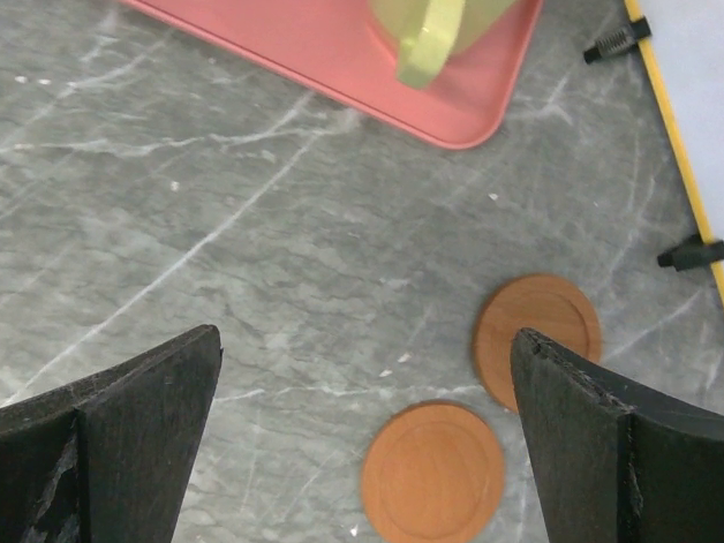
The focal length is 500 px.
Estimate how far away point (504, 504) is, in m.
0.315
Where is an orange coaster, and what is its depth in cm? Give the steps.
Pixel: (434, 461)
Edge pixels: (362, 477), (503, 477)
Size in pixels = 503 - 362 = 141 px
Physical size ≈ 8.8 cm
Distance = focal length · physical size / size in pixels = 500 · 8.8 / 141 = 31.2 cm
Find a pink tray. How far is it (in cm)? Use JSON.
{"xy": [308, 39], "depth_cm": 29.3}
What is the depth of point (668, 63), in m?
0.315
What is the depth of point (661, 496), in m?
0.067
